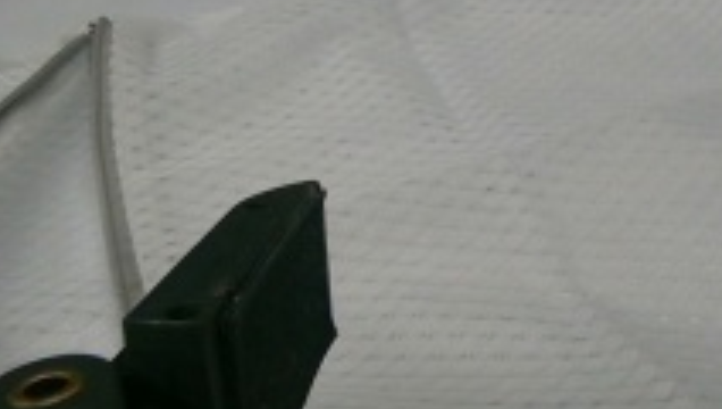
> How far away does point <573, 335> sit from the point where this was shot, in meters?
0.175 meters
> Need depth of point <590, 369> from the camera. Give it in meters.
0.167 meters
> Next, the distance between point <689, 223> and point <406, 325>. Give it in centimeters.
8.3 centimeters
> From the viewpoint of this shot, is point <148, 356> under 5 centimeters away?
No
